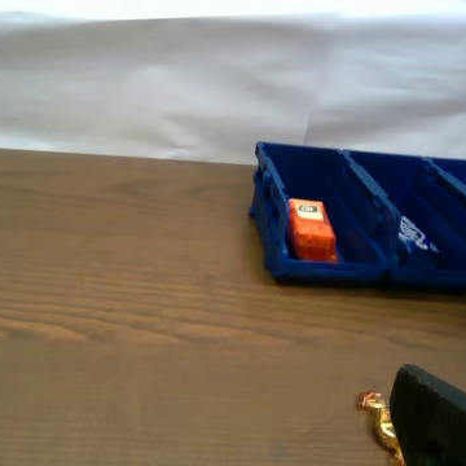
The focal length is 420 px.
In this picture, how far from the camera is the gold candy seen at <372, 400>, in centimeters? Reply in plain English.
Seen from the camera, the gold candy seen at <372, 400> lies at a depth of 28.7 cm.

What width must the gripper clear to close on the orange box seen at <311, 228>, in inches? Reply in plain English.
To fit around the orange box seen at <311, 228>, the fingers should spread 1.6 in.

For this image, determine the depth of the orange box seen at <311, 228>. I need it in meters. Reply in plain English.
From the lens, the orange box seen at <311, 228> is about 0.397 m away.

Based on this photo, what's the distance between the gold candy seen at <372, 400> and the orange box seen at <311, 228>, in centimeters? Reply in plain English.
The distance separating the gold candy seen at <372, 400> and the orange box seen at <311, 228> is roughly 16.3 cm.

